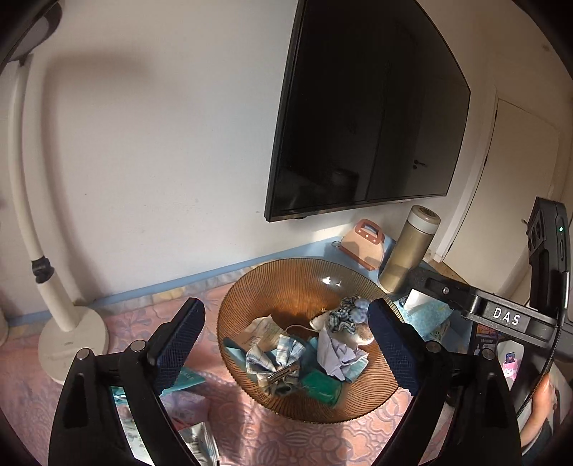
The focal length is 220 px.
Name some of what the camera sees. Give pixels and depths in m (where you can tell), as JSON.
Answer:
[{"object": "amber ribbed bowl", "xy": [304, 265], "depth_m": 0.380}, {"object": "pink patterned mat", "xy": [250, 430]}, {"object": "wall TV", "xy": [369, 118], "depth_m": 0.315}, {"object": "crumpled grey-lilac cloth", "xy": [336, 354], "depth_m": 0.246}, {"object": "white desk lamp", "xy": [72, 333]}]

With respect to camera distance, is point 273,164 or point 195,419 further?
point 273,164

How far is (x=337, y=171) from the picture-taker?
34.0cm

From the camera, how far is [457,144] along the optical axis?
2.144 ft

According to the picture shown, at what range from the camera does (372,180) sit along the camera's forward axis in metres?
0.410

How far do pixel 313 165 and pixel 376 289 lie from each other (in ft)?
0.746

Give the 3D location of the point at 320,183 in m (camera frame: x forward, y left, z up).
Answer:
(0.334, -0.057, 0.087)

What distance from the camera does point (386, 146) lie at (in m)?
0.381

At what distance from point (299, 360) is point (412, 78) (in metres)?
0.567

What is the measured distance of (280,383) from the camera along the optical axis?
9.03 inches

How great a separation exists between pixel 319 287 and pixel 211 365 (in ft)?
0.737

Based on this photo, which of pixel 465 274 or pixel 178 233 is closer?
pixel 178 233

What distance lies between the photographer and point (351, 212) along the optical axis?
0.622 m

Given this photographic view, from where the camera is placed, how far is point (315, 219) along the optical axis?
546 millimetres

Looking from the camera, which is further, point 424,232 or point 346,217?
point 346,217

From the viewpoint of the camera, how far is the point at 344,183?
36.5 centimetres

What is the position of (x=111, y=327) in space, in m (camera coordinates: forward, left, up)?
(0.259, 0.285, -0.146)

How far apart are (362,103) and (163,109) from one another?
0.300 metres
